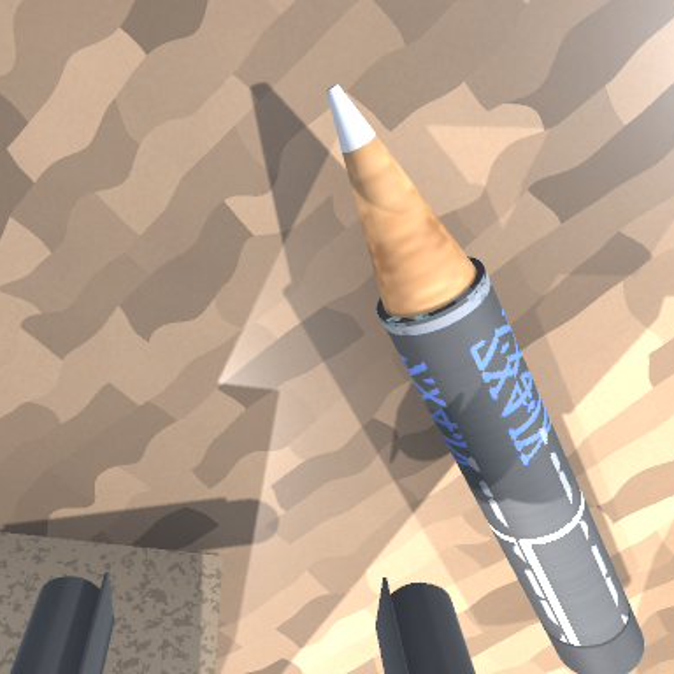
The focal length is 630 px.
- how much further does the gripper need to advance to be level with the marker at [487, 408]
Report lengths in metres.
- 0.008m
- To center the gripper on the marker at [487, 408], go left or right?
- Right
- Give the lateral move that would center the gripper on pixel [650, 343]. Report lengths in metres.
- 0.076m right
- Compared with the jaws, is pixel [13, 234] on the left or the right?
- Left
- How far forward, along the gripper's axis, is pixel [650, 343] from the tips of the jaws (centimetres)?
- 2.6cm
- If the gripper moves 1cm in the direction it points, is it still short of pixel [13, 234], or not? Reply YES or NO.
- YES
